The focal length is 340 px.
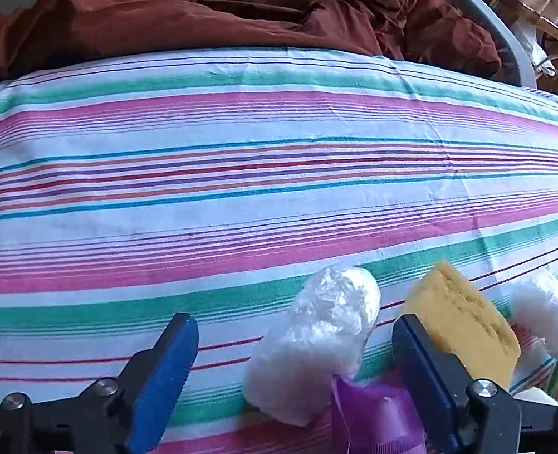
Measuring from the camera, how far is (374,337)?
0.16m

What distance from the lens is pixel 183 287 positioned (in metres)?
0.15

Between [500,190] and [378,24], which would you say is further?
[378,24]

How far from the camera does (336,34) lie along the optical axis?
26.0 centimetres

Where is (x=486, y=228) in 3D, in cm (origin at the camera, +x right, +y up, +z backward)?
(14.2, -0.1, -20.5)

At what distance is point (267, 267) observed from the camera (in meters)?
0.16

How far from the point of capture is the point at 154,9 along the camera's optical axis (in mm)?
198

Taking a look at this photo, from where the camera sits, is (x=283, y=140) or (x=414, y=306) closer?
(x=414, y=306)

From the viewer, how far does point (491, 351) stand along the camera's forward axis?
0.13 meters

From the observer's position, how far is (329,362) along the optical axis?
11.2cm

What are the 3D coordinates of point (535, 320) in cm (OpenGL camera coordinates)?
(15.5, -5.8, -16.0)

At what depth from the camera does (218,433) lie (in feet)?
0.41

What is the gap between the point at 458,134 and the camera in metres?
0.24

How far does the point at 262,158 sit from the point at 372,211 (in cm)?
6.8

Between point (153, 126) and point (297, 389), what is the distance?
0.15 meters

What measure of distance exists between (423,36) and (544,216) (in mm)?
317

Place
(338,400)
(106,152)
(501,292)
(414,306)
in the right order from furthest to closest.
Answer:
1. (501,292)
2. (106,152)
3. (414,306)
4. (338,400)

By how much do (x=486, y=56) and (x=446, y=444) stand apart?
51.6 cm

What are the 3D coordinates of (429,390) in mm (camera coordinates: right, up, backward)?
(41, -46, -80)

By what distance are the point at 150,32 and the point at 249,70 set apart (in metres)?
0.08

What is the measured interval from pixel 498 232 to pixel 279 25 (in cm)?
23.2

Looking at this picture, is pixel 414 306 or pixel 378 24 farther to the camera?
pixel 378 24

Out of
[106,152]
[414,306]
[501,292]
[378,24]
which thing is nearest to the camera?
[414,306]
